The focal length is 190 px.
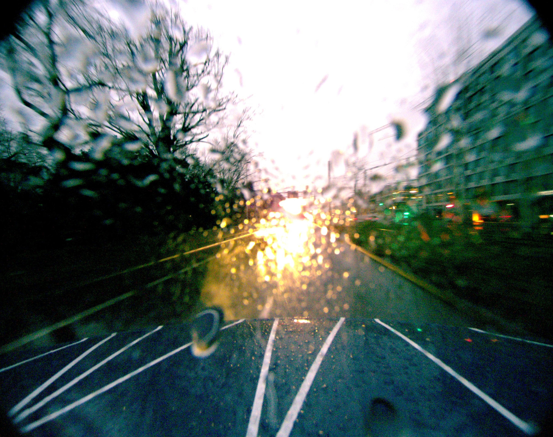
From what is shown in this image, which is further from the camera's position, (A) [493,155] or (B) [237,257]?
(A) [493,155]

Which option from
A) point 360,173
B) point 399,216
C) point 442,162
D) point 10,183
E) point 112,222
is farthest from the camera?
point 399,216

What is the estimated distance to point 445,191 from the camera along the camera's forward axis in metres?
52.4

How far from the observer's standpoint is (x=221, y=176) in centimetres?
2272

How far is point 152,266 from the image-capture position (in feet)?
24.0

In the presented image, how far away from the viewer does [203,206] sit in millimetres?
15580

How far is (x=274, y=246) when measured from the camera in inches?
457

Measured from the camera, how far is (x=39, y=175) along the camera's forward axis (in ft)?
19.3

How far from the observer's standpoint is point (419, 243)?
10260 mm

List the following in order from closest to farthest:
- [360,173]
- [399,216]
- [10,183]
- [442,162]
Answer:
[10,183] < [360,173] < [442,162] < [399,216]

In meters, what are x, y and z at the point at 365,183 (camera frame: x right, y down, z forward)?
(6.78, -2.84, 15.00)

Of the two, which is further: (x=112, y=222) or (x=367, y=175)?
(x=367, y=175)

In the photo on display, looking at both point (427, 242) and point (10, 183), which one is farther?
point (427, 242)

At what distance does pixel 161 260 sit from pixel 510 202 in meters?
56.4

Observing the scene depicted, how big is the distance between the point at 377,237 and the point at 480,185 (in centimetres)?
4477

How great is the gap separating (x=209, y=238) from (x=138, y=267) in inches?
256

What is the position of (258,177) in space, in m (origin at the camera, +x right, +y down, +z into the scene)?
(-4.13, -9.13, 40.93)

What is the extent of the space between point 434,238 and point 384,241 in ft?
12.0

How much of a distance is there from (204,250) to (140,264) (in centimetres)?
365

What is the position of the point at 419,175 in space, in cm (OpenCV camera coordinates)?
(4689, -1478, 6420)

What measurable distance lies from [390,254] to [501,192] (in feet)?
153

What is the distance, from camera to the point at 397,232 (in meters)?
15.5

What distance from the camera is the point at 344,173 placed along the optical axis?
1578 centimetres
